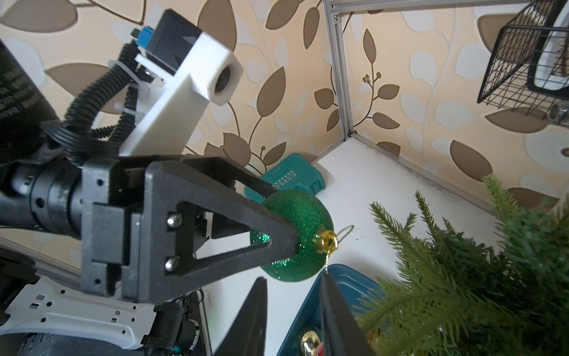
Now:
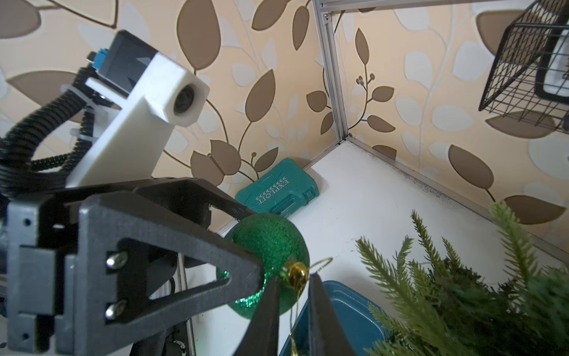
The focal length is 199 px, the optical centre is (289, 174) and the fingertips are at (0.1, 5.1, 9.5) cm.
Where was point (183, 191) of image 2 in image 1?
[212, 167]
